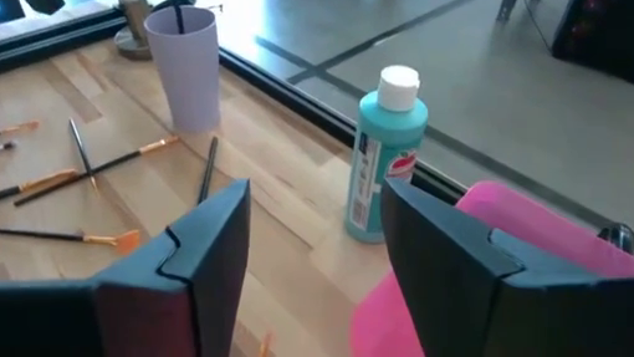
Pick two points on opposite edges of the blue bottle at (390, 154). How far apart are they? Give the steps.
True size ≈ 4.6 cm
Edges: (354, 150), (416, 158)
Size in pixels = √((416 − 354)² + (158 − 150)²) = 63 px
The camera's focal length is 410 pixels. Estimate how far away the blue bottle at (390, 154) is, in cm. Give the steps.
Depth = focal length × true size / size in pixels = 410 × 4.6 / 63 = 29.9 cm
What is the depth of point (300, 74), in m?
2.21
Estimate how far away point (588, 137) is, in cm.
178.5
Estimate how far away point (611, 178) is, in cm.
158.8
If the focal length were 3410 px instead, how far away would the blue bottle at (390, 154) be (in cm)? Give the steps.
Depth = focal length × true size / size in pixels = 3410 × 4.6 / 63 = 249.0 cm
